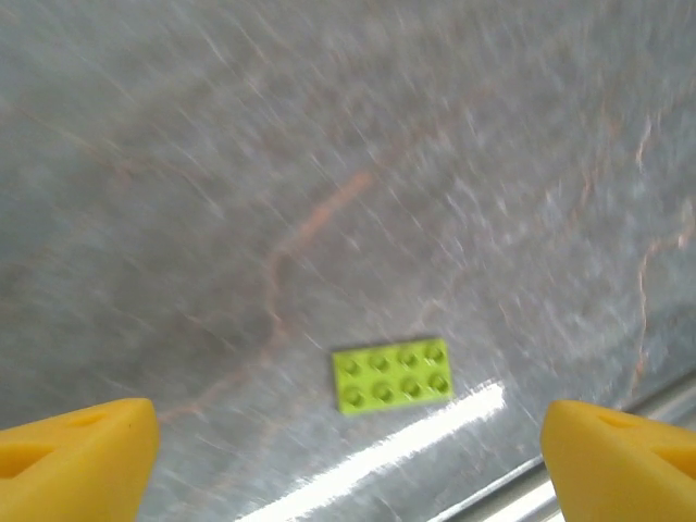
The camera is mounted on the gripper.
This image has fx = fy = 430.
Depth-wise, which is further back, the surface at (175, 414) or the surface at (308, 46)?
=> The surface at (308, 46).
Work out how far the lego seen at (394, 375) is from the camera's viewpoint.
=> About 22.9 centimetres.
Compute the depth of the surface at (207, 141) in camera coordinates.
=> About 24.0 centimetres.
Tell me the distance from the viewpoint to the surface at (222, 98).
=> About 24.6 centimetres.
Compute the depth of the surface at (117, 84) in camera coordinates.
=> About 23.5 centimetres.
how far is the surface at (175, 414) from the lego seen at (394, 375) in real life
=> About 11.4 centimetres.
